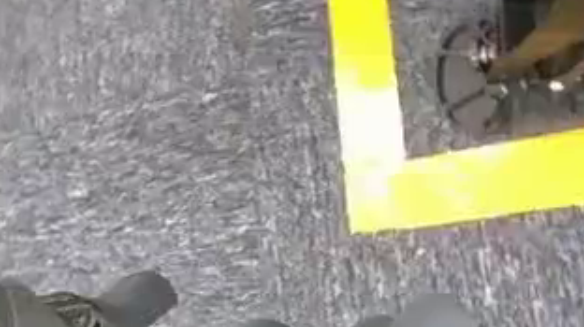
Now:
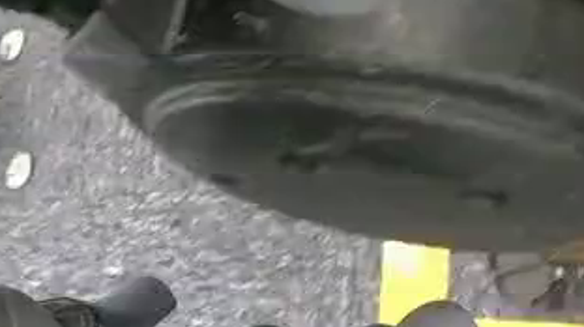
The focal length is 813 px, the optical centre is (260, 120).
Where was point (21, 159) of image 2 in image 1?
out of view
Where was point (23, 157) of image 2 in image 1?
out of view
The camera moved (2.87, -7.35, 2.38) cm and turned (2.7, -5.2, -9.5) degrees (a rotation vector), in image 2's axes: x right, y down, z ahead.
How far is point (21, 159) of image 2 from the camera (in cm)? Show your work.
Same point in image 1: out of view, so can't triangulate
Estimated depth: about 109.1 cm
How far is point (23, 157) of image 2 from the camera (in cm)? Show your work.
Same point in image 1: out of view, so can't triangulate
Estimated depth: about 108.8 cm
